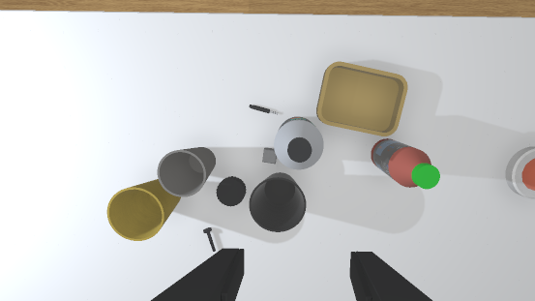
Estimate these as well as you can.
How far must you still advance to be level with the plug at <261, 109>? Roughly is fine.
42 cm
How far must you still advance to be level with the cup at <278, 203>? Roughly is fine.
42 cm
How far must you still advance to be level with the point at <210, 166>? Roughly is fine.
36 cm
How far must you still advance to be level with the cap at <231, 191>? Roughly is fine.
40 cm
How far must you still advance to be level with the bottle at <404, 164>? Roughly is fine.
29 cm
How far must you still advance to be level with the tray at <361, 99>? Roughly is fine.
43 cm
